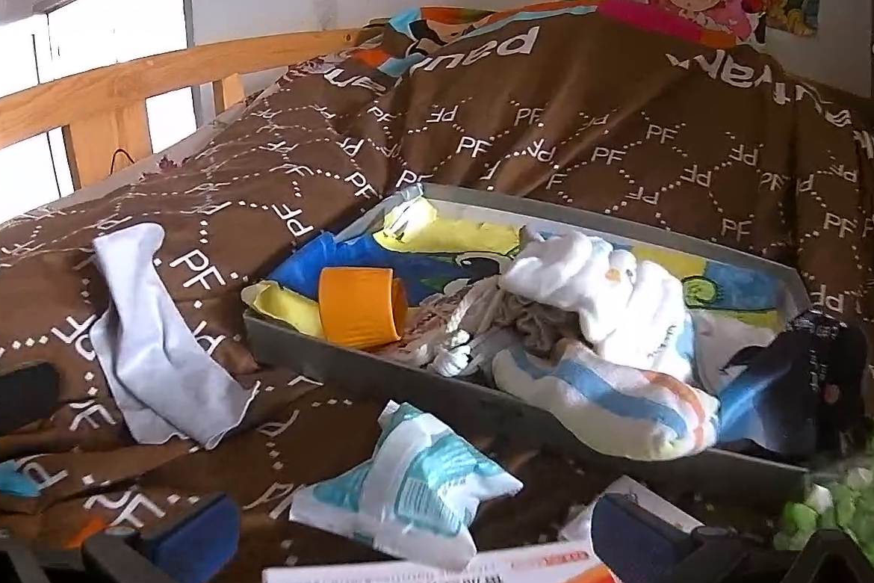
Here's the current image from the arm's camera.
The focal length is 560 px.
Estimate depth: the soft tissue pack. About 199 mm.
Set the gripper width for the striped sock seen at (603, 395): how wide is it? About 38 mm.
Depth to the orange cup, please. About 298 mm.
checking depth order, the striped sock seen at (603, 395) or the grey tray nearer the camera? The striped sock.
